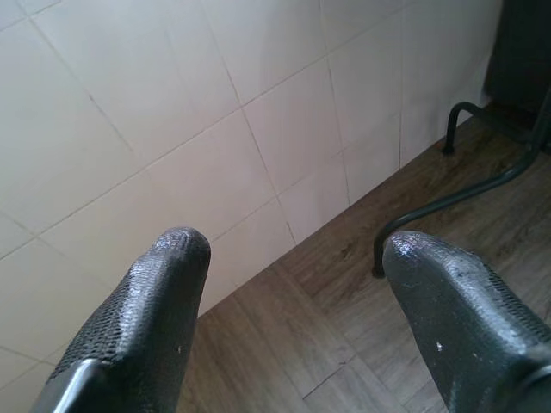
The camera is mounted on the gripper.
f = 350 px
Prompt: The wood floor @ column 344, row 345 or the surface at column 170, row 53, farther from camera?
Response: wood floor @ column 344, row 345

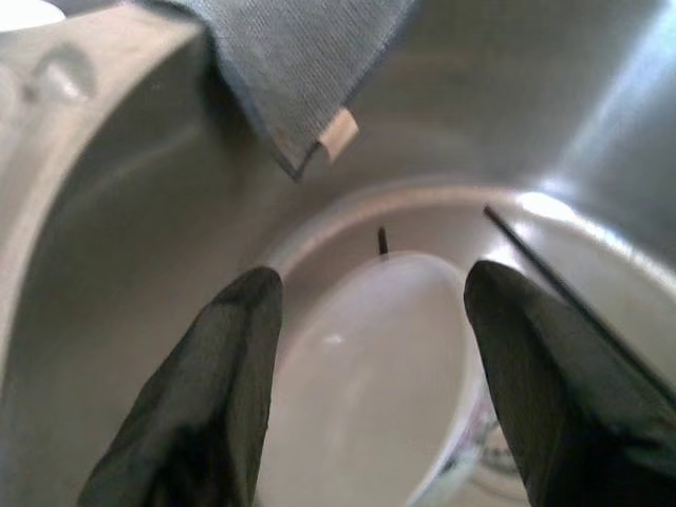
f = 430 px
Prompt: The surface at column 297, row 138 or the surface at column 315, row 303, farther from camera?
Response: surface at column 315, row 303

